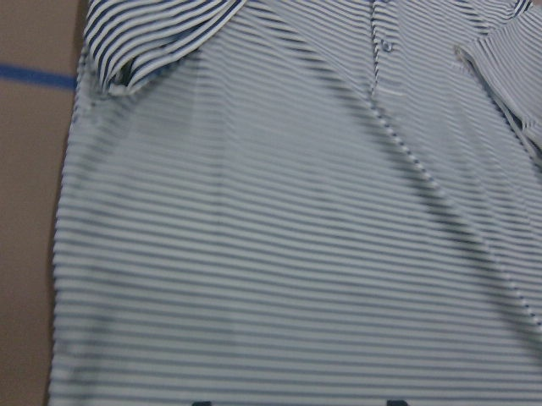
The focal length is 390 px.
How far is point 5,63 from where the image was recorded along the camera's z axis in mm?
212

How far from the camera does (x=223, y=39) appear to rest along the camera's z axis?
0.878ft

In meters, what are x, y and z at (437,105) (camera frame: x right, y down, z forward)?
(0.139, -0.084, 0.330)

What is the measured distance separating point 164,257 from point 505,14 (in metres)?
0.435

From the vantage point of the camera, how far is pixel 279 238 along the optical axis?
0.240 metres

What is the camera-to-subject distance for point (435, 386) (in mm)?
248

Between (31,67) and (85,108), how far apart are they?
3.7cm

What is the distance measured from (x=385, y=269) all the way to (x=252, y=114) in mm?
135

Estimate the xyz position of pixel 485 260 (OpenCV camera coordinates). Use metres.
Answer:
(0.160, 0.041, 0.293)

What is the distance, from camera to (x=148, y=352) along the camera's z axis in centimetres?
19.6

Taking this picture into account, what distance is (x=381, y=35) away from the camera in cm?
32.6

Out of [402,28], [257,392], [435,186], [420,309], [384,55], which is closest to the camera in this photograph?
[257,392]

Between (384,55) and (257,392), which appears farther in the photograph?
(384,55)

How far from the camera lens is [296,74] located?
281 millimetres

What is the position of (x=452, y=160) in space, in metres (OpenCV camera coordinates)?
(0.146, -0.036, 0.317)

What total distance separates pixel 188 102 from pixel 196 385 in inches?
6.38

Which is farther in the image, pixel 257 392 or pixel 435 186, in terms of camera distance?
pixel 435 186

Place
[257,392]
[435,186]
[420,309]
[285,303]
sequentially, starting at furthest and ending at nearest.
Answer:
1. [435,186]
2. [420,309]
3. [285,303]
4. [257,392]

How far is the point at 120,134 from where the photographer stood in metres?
0.223

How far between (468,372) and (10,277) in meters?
0.276

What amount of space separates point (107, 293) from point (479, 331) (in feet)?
0.802

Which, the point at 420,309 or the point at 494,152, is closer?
the point at 420,309

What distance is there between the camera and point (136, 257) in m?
0.207
